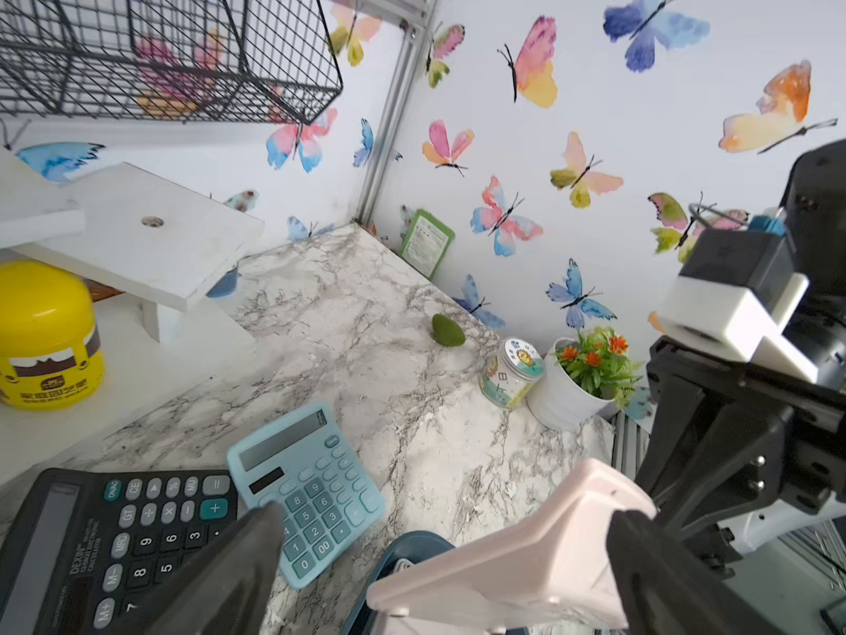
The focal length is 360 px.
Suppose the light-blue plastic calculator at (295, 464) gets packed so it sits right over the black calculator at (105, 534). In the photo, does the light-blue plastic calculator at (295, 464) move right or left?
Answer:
Left
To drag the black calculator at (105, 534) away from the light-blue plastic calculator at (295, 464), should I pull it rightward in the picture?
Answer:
No
